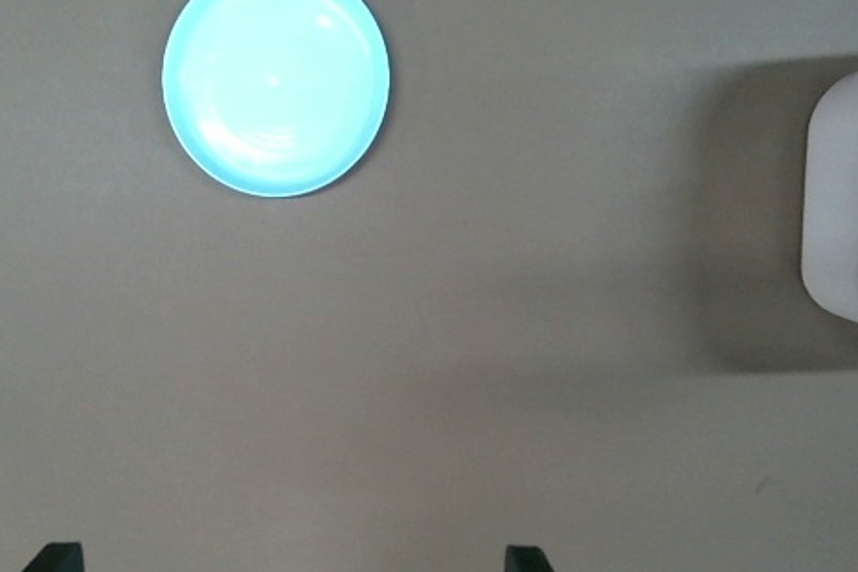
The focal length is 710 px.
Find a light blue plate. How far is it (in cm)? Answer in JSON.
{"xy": [278, 65], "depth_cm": 58.3}
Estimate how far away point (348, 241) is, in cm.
61.1
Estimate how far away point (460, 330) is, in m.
0.618
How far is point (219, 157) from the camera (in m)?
0.595
